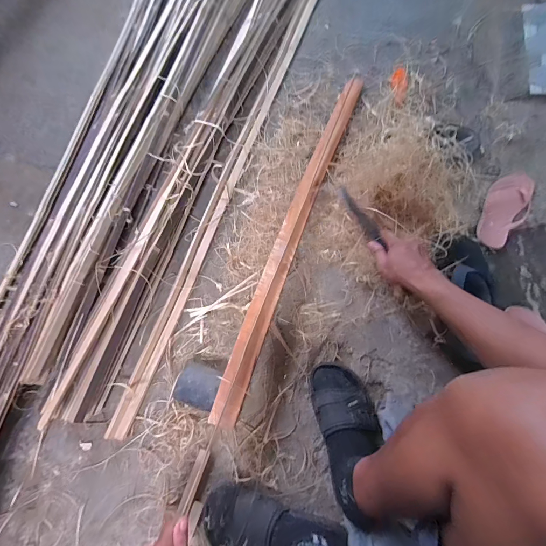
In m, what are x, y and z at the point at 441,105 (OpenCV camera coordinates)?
(0.492, -0.491, 0.888)

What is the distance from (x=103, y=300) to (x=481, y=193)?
3.031ft

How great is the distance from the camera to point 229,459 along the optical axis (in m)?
0.577

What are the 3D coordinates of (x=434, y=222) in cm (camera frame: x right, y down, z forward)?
(37.3, -11.7, 70.1)

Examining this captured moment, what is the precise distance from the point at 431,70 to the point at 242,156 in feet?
2.175

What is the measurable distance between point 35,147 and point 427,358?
1146mm

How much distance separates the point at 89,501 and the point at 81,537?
53 mm

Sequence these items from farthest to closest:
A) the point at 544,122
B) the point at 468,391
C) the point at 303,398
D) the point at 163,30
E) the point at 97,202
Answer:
the point at 163,30, the point at 544,122, the point at 97,202, the point at 303,398, the point at 468,391

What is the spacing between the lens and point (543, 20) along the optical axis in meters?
0.937

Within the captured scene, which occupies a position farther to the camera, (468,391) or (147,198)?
(147,198)

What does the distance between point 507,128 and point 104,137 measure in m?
1.098

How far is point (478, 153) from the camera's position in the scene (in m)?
0.797

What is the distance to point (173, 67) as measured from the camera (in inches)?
34.25

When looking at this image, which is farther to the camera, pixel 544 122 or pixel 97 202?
pixel 544 122

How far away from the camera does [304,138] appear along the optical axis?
83.8 cm

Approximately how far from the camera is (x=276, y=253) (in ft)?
2.167

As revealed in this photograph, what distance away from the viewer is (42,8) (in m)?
1.079

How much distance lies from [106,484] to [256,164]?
30.43 inches

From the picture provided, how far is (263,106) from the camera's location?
0.889 m

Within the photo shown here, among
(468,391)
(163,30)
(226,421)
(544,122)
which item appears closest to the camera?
(468,391)

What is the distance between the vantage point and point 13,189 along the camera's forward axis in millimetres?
813

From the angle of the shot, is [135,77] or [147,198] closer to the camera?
[147,198]

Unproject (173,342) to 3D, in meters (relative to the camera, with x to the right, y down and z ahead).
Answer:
(-0.215, 0.150, 0.653)
